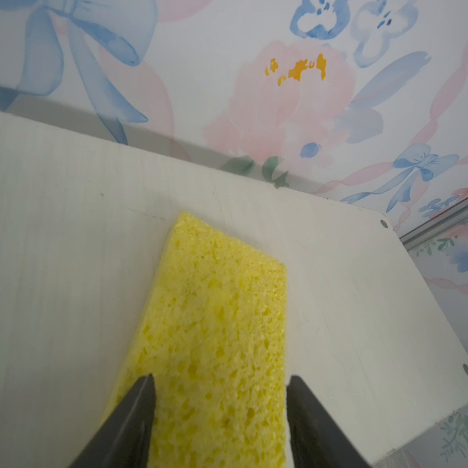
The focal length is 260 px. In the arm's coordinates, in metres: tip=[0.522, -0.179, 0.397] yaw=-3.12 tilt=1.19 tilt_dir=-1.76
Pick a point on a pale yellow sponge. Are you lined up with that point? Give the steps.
Pale yellow sponge: at (216, 308)
Spot straight below the gripper: (201, 398)
Offset right in the picture: about 0.007 m
Offset up in the picture: about 0.037 m
Picture right, in the arm's axes = (cos(yaw), sin(yaw)) = (cos(-3.12), sin(-3.12)) = (-1.000, -0.022)
Picture up, in the arm's axes = (-sin(yaw), cos(yaw)) = (0.022, -1.000)
Move = offset right * picture right + offset up * picture up = 0.007 * (-1.000, -0.022) + 0.037 * (0.022, -1.000) = (-0.006, -0.037) m
New position = tip + move = (0.522, -0.179) + (-0.006, -0.037) = (0.516, -0.216) m
Length of the move = sqrt((-0.006)^2 + (-0.037)^2) = 0.037 m
Lined up (within 0.02 m)? 0.037 >= 0.02, so no
